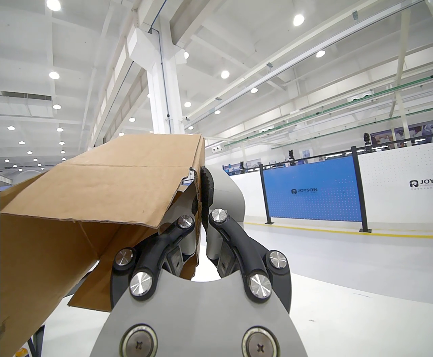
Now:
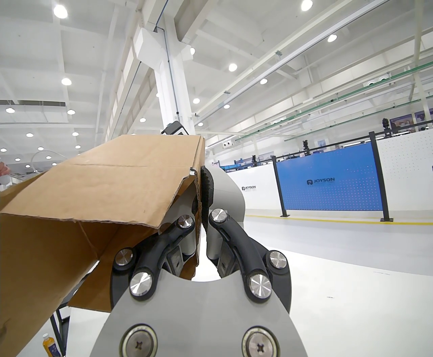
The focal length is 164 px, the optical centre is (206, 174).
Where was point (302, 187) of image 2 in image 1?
[287, 196]
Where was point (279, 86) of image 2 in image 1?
[269, 96]
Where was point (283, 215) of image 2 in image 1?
[268, 222]
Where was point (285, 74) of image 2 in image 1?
[275, 85]
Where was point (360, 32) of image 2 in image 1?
[347, 51]
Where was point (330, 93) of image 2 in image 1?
[316, 106]
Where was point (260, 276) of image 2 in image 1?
on the gripper
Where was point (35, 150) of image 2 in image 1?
[15, 144]
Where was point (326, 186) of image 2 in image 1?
[309, 195]
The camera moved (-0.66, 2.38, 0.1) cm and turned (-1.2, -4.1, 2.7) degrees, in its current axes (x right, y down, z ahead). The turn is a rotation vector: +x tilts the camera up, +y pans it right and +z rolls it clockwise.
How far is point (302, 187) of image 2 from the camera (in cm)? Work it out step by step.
Match in image 1: (287, 196)
Lens distortion: too large to triangulate
Depth by eye ≈ 273.9 cm
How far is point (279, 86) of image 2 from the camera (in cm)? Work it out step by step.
Match in image 1: (269, 96)
Lens distortion: too large to triangulate
Depth by eye ≈ 454.4 cm
